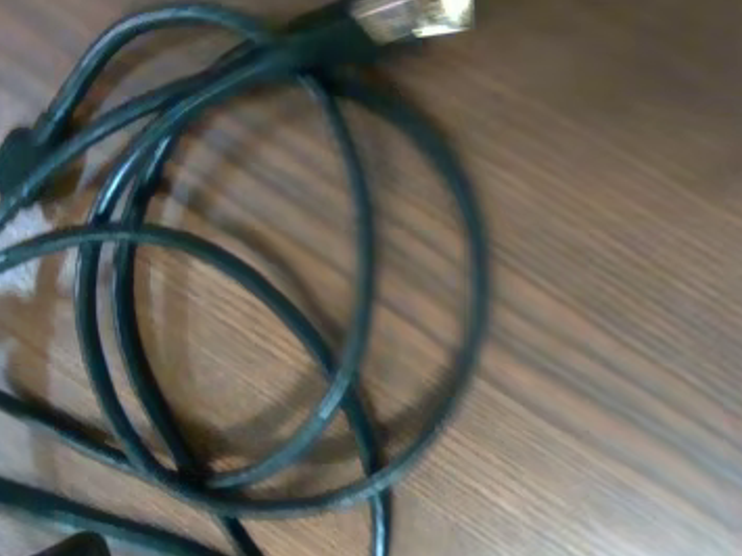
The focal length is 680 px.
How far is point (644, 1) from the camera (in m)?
0.17
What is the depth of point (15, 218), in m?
0.22
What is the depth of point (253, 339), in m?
0.20
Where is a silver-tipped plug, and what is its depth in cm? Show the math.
Position in the image: (425, 7)
Edge pixels: (357, 19), (473, 1)
Apparent size = sqrt((473 - 357)^2 + (19 - 1)^2) = 117 px
Actual size: about 3.0 cm
Distance from the camera = focal length * actual size / apparent size = 680 * 3.0 / 117 = 17.4 cm
